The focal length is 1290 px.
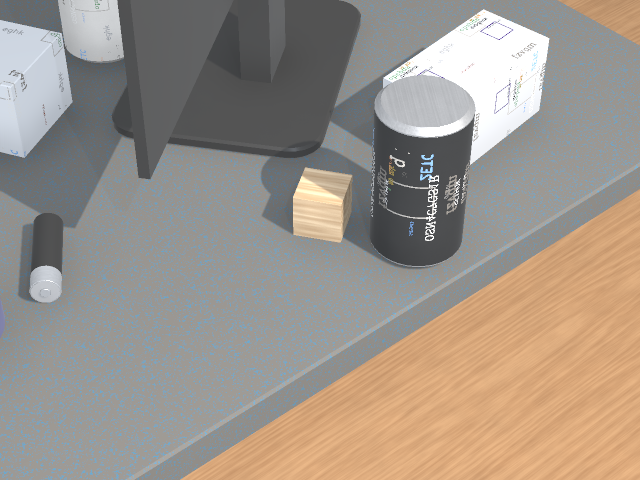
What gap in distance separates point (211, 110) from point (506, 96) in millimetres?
231

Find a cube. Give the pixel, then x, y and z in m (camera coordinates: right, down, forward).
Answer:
(322, 204), at (0.002, -0.025, 0.899)

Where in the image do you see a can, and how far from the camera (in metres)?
(420,169), 0.836 metres

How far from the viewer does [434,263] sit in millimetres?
894

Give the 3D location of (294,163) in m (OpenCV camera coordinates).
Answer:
(-0.020, -0.059, 0.985)

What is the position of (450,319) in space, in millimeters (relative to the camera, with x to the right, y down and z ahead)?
(202, 123, 1996)

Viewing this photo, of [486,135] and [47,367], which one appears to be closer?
[47,367]

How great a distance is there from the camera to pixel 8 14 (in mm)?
1140

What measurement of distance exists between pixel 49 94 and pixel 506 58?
353 mm

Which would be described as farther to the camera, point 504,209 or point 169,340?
point 504,209

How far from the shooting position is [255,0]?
39.23 inches

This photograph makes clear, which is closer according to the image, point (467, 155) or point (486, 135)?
point (467, 155)

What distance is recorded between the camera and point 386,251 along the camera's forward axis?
89.6cm

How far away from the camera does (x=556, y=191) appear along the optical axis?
37.84 inches

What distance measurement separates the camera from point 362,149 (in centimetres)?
99.8

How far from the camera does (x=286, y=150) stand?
38.72 inches

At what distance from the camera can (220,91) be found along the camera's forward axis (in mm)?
1038

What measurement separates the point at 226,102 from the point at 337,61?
0.348ft

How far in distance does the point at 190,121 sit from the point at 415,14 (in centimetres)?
25.3
